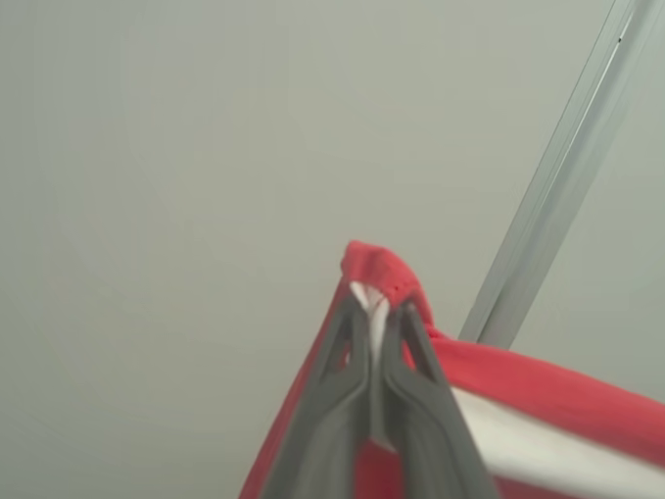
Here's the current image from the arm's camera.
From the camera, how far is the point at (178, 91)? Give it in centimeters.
41.2

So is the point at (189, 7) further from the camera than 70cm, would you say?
no

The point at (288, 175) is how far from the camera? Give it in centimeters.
45.6

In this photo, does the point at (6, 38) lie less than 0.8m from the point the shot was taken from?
yes

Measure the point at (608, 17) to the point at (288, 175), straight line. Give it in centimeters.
36.7

